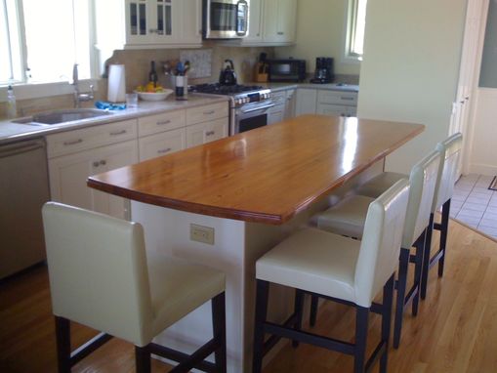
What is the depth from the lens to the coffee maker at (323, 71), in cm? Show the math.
Opposite edges: (322, 56), (322, 83)
Real size across the line of sight ~ 31.9 cm
Size in the image = 83 - 56 = 27 px
Focal length ~ 540 px
Depth = focal length * real size / size in the image = 540 * 31.9 / 27 = 638.0 cm
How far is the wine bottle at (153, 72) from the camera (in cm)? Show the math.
Opposite edges: (154, 60), (154, 87)
Real size across the line of sight ~ 23.6 cm
Size in the image = 87 - 60 = 27 px
Depth = focal length * real size / size in the image = 540 * 23.6 / 27 = 472.0 cm
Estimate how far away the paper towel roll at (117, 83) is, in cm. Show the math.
Opposite edges: (116, 64), (116, 102)
Real size across the line of sight ~ 30.7 cm
Size in the image = 102 - 64 = 38 px
Depth = focal length * real size / size in the image = 540 * 30.7 / 38 = 436.3 cm
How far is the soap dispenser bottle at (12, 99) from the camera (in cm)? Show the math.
Opposite edges: (11, 85), (12, 118)
Real size across the line of sight ~ 21.8 cm
Size in the image = sqrt((12 - 11)**2 + (118 - 85)**2) = 33 px
Depth = focal length * real size / size in the image = 540 * 21.8 / 33 = 356.7 cm
